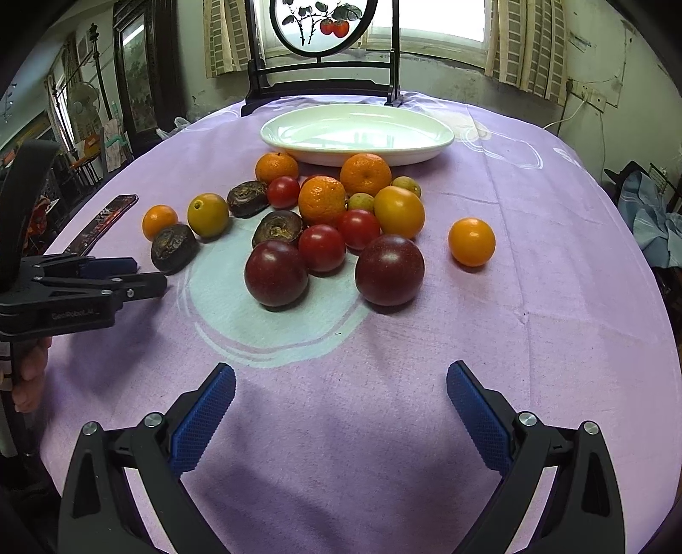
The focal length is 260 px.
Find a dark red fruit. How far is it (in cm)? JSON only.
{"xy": [389, 270], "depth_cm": 13.5}
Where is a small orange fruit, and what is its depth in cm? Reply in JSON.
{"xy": [160, 216], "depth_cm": 19.0}
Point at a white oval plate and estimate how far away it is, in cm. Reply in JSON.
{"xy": [323, 135], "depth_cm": 33.0}
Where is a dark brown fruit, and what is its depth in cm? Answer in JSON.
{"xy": [282, 226], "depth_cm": 17.9}
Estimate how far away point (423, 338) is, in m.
0.14
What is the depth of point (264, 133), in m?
0.28
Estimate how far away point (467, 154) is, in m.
0.30
